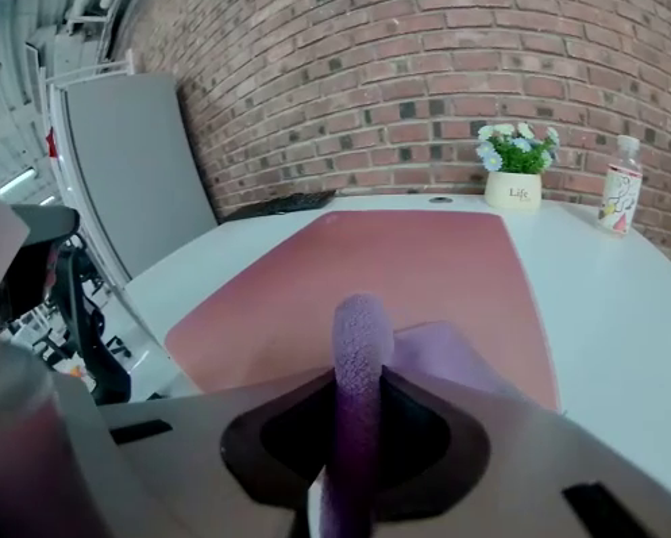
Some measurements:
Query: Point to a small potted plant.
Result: (516, 153)
